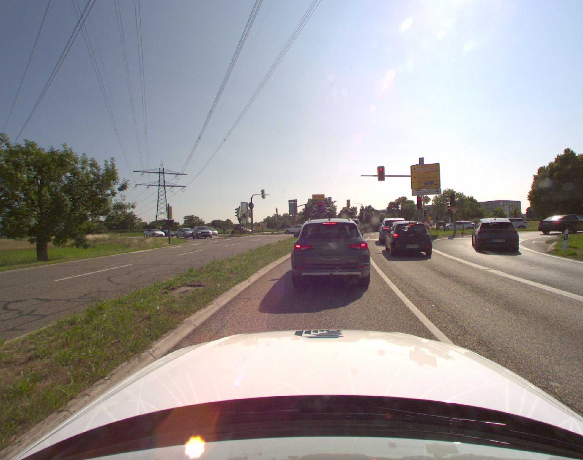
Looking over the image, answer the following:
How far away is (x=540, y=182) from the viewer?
3734 centimetres

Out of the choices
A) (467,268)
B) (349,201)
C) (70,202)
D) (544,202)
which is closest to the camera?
(467,268)

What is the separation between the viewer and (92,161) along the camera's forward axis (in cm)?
1611

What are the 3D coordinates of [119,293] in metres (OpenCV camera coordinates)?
(-3.71, 1.35, 6.68)

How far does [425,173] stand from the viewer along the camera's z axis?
24.8 metres

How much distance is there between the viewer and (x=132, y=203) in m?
18.2

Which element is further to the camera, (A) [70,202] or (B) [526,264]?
(A) [70,202]

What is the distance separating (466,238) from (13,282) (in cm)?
2343

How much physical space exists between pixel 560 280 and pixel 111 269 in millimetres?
13041

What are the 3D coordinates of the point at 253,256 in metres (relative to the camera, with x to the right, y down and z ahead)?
(-1.45, 1.05, 11.84)

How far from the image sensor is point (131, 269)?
10.2 metres

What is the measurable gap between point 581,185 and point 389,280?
43.1 meters

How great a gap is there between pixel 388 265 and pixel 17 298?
9.36 m

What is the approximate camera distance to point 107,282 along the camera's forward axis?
26.2 feet

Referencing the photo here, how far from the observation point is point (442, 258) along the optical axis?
10.6 m

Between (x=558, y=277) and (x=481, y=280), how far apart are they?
6.75 ft

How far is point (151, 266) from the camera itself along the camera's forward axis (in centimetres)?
1087

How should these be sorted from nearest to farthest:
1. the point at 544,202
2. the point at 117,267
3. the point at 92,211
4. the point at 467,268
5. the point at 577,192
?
the point at 467,268
the point at 117,267
the point at 92,211
the point at 577,192
the point at 544,202

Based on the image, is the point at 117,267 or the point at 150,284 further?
the point at 117,267

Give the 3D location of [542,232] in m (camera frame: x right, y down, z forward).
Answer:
(19.51, 0.19, 20.80)

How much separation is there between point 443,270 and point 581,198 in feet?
135

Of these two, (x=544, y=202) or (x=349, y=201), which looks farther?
(x=349, y=201)

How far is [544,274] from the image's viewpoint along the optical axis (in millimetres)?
7210
